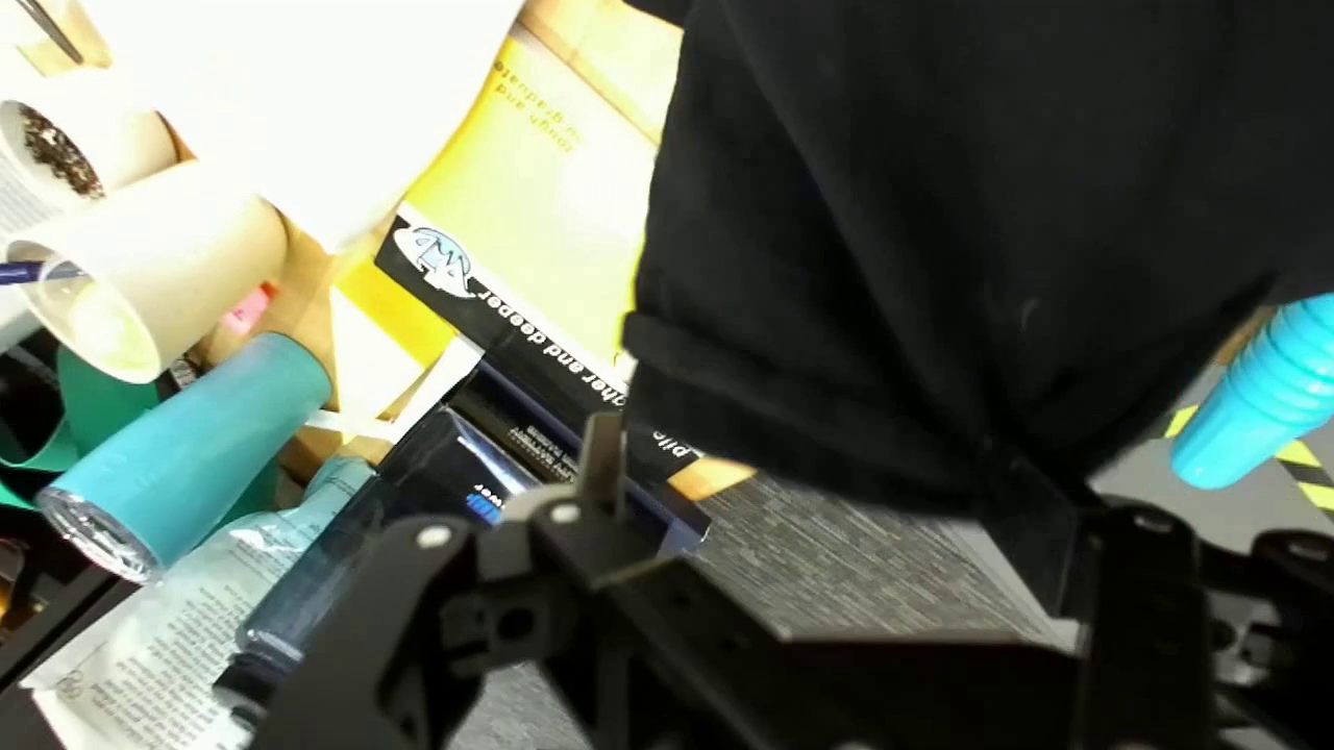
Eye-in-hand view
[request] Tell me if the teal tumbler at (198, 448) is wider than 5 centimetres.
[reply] Yes.
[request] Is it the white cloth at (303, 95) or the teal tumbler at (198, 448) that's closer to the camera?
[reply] The nearer one is the white cloth.
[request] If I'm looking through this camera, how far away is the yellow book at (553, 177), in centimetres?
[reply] The camera is 38.1 centimetres from the yellow book at (553, 177).
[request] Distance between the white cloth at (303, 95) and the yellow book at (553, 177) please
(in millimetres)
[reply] ~120 millimetres
